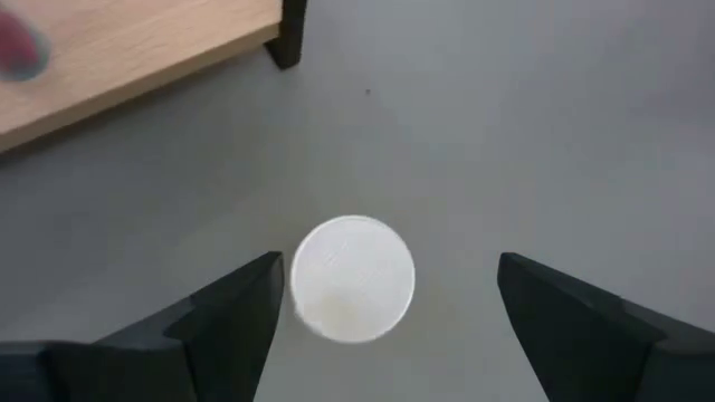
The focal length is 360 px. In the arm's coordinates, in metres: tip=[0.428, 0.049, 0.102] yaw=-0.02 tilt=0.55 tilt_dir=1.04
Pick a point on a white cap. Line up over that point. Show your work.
White cap: pixel (354, 277)
Where the gripper would land: (366, 264)
Error right in the image: about -0.004 m
Error up in the image: about -0.004 m
Image right, in the arm's axes = (cos(yaw), sin(yaw)) = (cos(-0.02), sin(-0.02)) = (1.000, -0.020)
Image up, in the arm's axes = (-sin(yaw), cos(yaw)) = (0.020, 1.000)
Move = error right * image right + error up * image up = -0.004 * (1.000, -0.020) + (-0.004) * (0.020, 1.000) = (-0.004, -0.004) m
Goal = tip + move = (0.428, 0.049) + (-0.004, -0.004) = (0.424, 0.045) m
Distance to move = sqrt((-0.004)^2 + (-0.004)^2) = 0.006 m
Lined up to begin with (within 0.02 m)? 0.006 < 0.02, so yes
